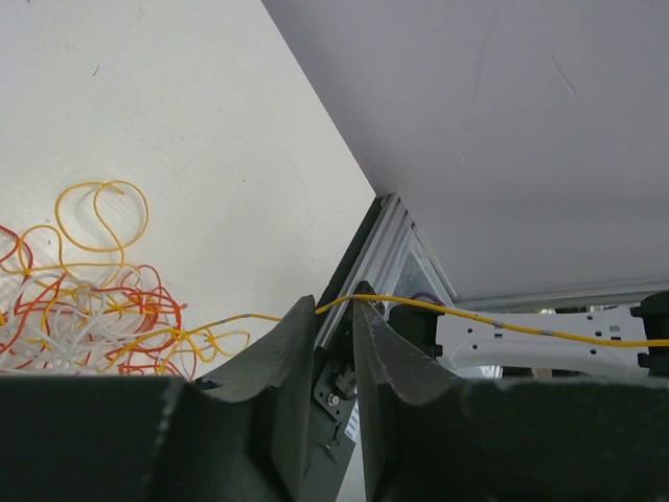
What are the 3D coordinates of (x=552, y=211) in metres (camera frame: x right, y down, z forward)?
(0.352, -0.075, 0.666)

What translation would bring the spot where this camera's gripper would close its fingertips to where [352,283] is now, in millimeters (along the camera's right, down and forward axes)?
(25, 22, 465)

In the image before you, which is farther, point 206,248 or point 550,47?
point 550,47

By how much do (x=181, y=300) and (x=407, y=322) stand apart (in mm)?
254

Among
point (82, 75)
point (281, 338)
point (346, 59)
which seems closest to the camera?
point (281, 338)

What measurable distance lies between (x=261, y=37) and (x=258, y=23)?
18 mm

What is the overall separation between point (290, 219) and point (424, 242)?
0.372 m

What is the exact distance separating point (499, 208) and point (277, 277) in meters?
0.420

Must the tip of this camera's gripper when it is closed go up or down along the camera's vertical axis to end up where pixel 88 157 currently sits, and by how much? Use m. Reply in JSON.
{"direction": "up", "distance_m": 0.102}

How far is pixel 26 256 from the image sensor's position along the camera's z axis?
0.298 metres

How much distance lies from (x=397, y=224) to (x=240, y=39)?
15.45 inches

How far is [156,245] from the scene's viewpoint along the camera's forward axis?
1.242 feet

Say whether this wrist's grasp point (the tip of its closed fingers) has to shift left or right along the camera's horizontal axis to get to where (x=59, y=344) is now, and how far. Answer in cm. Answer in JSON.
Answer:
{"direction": "left", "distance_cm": 20.7}

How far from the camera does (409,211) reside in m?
0.779

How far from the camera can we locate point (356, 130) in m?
0.696

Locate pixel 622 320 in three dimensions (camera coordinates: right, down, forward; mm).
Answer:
(275, 61, 391)

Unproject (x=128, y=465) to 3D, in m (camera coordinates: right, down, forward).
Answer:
(-0.015, 0.015, 0.030)

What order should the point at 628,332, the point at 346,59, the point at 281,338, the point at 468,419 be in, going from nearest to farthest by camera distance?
the point at 468,419 < the point at 281,338 < the point at 628,332 < the point at 346,59

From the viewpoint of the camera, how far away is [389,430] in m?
0.055

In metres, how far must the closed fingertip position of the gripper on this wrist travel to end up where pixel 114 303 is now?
0.267

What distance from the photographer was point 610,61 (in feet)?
1.624

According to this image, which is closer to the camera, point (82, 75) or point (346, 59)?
point (82, 75)

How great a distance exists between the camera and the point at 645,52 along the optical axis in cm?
47.7

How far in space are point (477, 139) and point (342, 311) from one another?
1.099 feet

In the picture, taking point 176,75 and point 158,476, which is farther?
point 176,75

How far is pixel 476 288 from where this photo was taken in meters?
0.852

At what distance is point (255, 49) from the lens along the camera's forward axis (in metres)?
0.525
